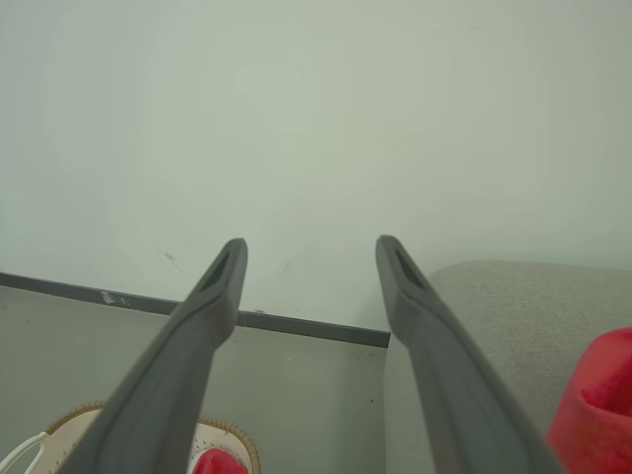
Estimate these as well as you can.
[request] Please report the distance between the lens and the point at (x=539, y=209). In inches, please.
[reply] 19.3
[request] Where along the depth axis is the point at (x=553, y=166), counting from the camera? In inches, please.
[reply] 17.9
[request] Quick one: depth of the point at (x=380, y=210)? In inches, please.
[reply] 21.0
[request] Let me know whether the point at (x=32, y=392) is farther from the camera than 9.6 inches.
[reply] yes
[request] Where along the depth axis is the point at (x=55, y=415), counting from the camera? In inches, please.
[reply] 21.2
